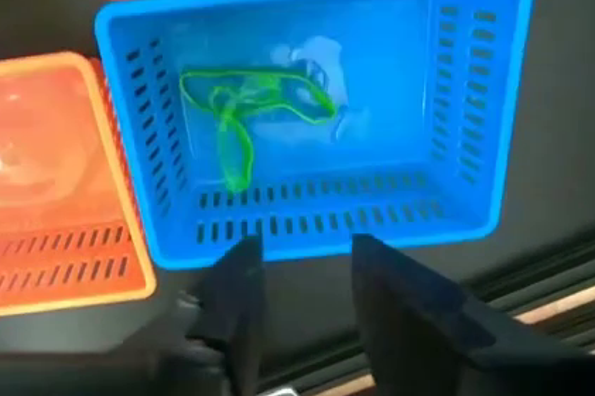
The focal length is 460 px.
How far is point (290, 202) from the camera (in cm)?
23.3
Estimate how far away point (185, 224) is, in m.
0.226
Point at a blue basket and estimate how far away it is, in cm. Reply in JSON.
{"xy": [404, 36], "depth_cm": 21.9}
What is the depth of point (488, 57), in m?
0.183
